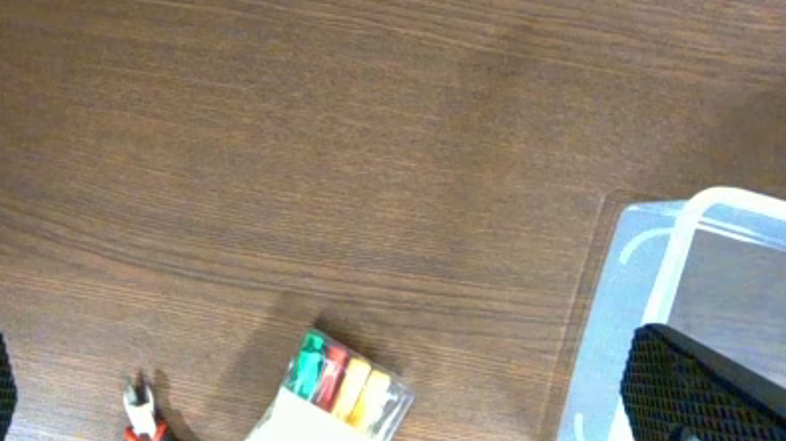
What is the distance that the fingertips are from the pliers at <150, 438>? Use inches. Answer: 12.9 in
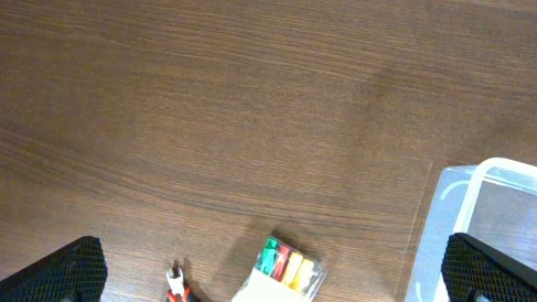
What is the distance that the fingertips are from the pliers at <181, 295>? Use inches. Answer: 12.9 in
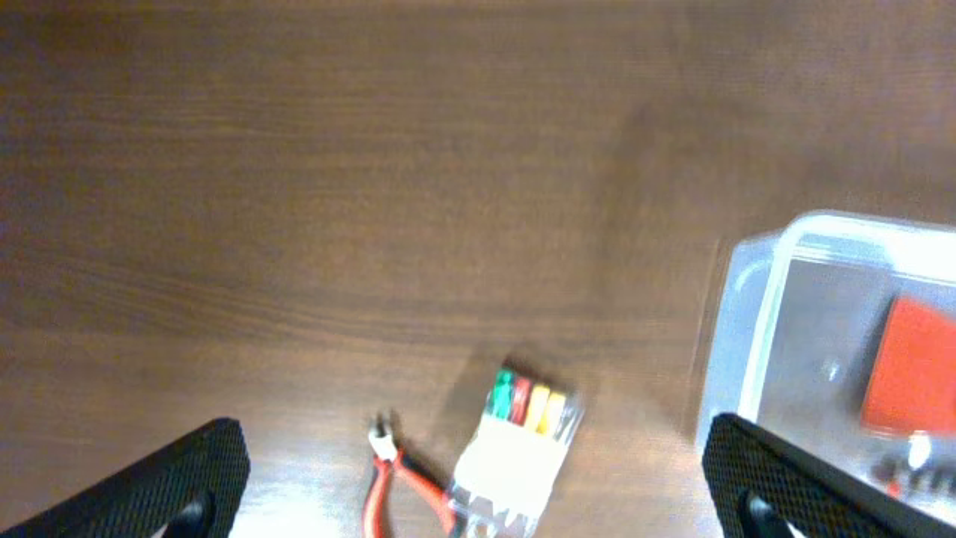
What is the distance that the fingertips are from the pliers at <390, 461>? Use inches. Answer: 12.5 in
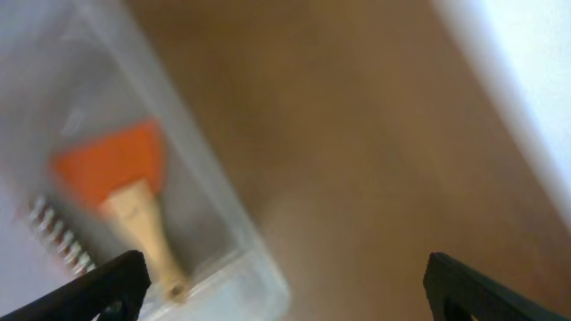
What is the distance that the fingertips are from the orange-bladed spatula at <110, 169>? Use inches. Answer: 9.5 in
